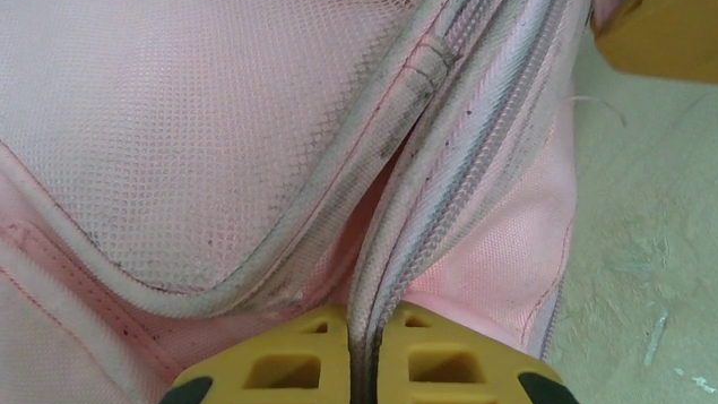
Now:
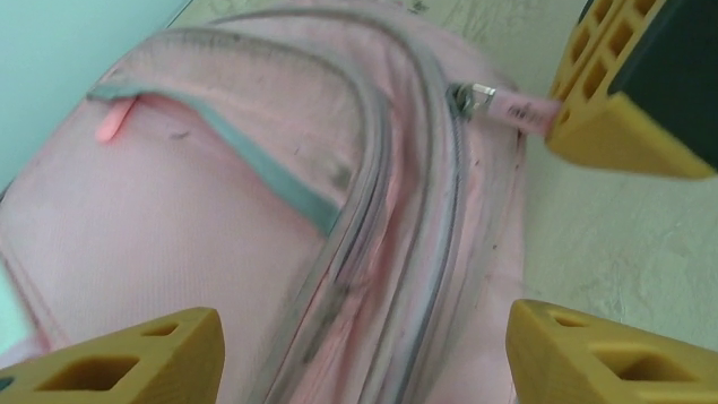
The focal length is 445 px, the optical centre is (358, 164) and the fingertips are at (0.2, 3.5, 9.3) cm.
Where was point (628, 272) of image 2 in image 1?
[674, 212]
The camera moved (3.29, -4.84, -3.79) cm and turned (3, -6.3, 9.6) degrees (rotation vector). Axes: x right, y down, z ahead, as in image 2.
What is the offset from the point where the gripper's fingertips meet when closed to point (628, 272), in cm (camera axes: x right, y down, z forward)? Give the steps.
In image 1: (674, 212)
Lens distortion: small
Without the rotation = (674, 212) rotated by (-3, 6.3, -9.6) degrees = (762, 178)
Disparity in x = 762 - 628 = 134 px
Pixels from centre = 762 - 358 = 404 px
Depth = (focal length * move right - pixels from centre * move ahead) / disparity = (445 * 3.29 - 404 * (-3.79)) / 134 = (1464.05 - (-1531.16)) / 134 = 2995.21 / 134 = 22.4 cm
Right of the camera ~ 13.8 cm
Down from the camera ~ 5.5 cm
Offset = (right, down, depth) - fingertips = (13.8, 5.5, 22.4) - (0.2, 3.5, 9.3) = (13.6, 2.0, 13.1) cm
Is that point where the fingertips would close? no
